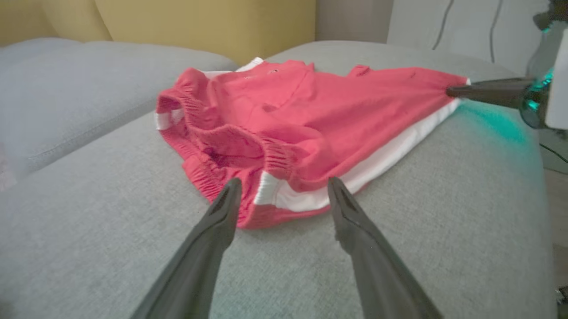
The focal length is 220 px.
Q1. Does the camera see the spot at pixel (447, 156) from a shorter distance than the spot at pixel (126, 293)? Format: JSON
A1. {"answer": false}

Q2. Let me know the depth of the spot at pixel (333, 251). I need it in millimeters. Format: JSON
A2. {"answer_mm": 136}

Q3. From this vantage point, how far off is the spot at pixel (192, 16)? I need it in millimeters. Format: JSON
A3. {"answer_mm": 681}

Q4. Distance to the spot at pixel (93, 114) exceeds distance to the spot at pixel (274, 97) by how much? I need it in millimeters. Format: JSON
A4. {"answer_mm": 135}

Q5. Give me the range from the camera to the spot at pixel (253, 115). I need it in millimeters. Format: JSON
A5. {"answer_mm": 218}

